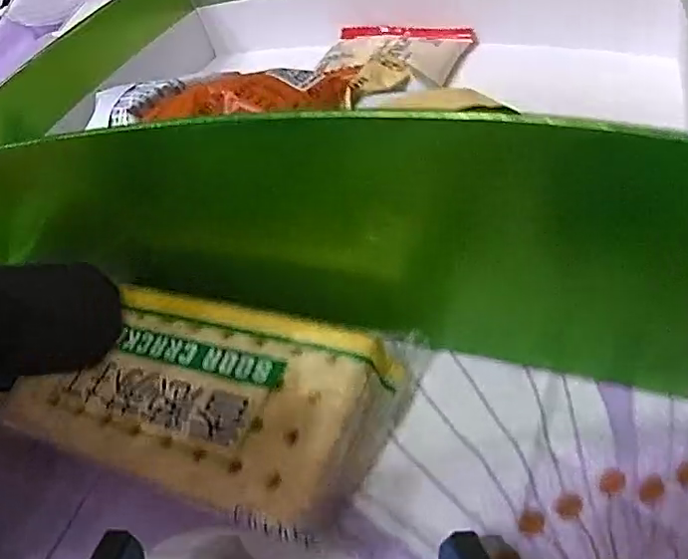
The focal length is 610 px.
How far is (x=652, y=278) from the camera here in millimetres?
113

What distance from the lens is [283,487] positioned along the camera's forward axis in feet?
0.40

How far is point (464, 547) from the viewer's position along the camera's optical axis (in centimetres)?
10.0

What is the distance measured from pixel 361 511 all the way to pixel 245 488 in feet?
0.09

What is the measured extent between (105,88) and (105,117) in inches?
3.09

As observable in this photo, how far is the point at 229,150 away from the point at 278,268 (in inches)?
1.50

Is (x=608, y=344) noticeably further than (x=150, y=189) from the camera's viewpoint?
No

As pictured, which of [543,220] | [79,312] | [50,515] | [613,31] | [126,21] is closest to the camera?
[79,312]

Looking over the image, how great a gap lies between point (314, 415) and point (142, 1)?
26.8cm

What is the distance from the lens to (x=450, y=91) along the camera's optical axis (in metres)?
0.16

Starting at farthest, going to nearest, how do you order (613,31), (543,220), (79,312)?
(613,31), (543,220), (79,312)

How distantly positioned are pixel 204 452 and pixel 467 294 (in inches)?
2.76

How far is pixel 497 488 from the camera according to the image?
126 mm

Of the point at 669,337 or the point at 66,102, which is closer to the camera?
the point at 669,337

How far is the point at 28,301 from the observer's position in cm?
8.6

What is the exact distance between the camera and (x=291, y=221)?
5.73 inches

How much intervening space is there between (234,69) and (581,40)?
18.9 cm

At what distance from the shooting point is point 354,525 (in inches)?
5.01

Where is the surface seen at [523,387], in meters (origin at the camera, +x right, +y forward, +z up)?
(0.044, 0.145, -0.025)

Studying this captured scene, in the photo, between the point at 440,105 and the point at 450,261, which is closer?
the point at 450,261

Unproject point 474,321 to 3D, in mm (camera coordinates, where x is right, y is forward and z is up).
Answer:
(32, 146, -10)

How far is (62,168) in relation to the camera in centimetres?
16.3

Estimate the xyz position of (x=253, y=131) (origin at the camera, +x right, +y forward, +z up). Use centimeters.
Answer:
(-1.9, 12.8, 3.2)
